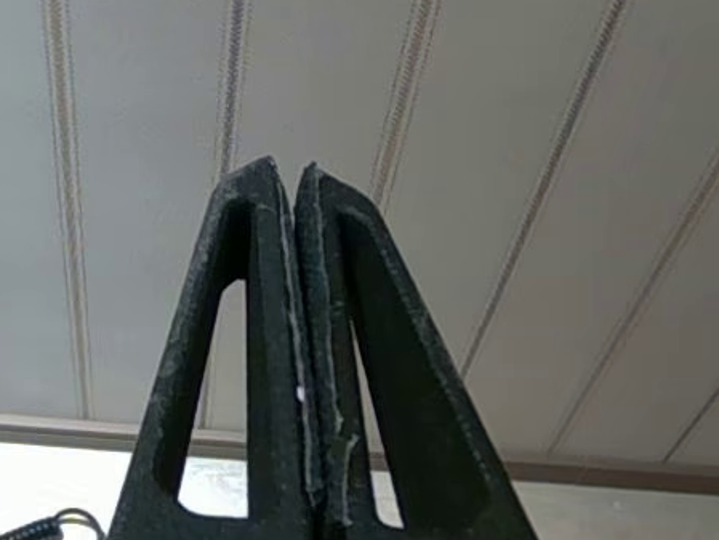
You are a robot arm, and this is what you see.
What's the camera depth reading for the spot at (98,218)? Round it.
33 inches.
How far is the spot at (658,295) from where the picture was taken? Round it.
37 inches.
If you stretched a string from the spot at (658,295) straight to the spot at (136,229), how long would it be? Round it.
18 inches.
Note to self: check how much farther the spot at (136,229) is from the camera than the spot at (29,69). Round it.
5 inches.
